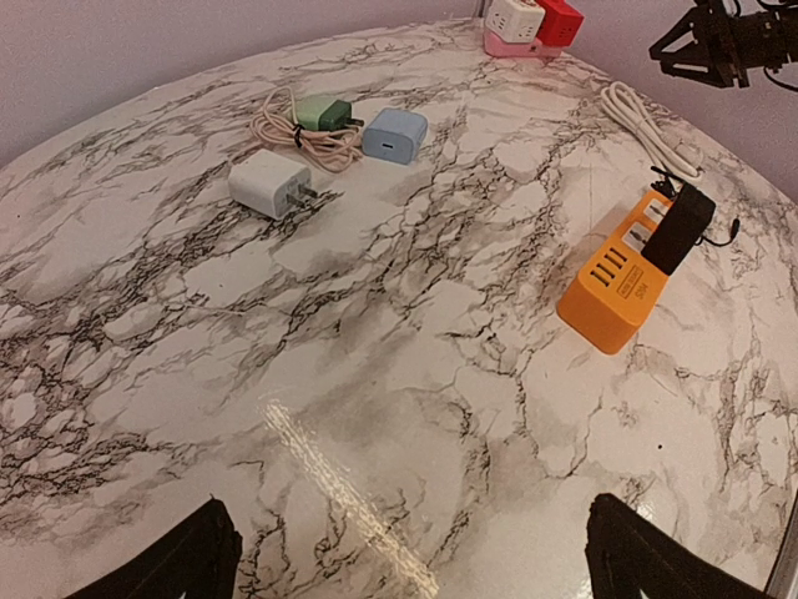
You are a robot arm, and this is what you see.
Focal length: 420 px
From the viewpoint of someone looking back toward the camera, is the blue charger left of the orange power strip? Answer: no
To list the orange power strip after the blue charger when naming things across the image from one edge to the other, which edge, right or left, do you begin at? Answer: left
